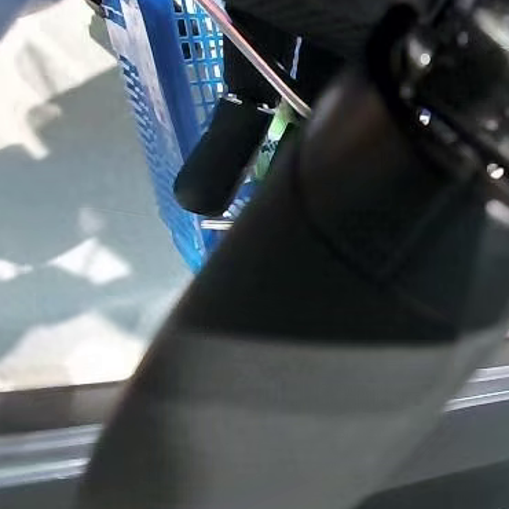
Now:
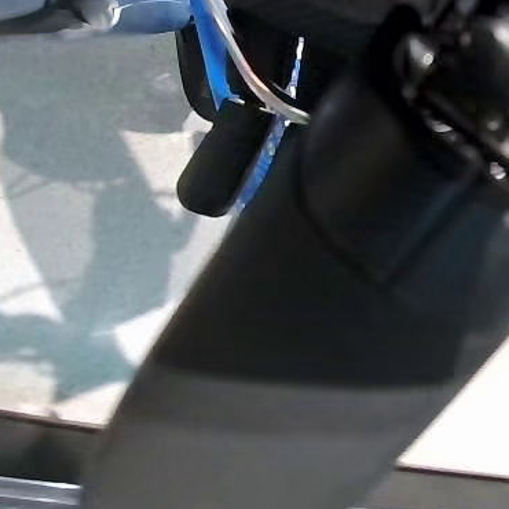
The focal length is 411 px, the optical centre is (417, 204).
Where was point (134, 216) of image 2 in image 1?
[135, 195]
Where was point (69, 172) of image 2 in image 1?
[65, 171]
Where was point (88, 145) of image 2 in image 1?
[72, 142]
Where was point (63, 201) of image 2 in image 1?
[70, 197]
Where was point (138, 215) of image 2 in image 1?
[138, 193]
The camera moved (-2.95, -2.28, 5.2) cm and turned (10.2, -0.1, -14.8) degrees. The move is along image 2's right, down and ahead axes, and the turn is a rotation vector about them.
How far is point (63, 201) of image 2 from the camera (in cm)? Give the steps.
Same point in image 1: (70, 197)
Lens distortion: small
Without the rotation = (70, 197) rotated by (-10.2, 0.1, 14.8) degrees = (77, 181)
Shift in y = 181 - 201 = -20 px
Pixels from centre = 181 - 204 = -23 px
Depth = (focal length * move down - pixels from centre * move ahead) / shift = (411 * (-2.28) - (-23) * 5.2) / (-20) = (-937.08 - (-119.6)) / (-20) = -817.48 / (-20) = 40.9 cm
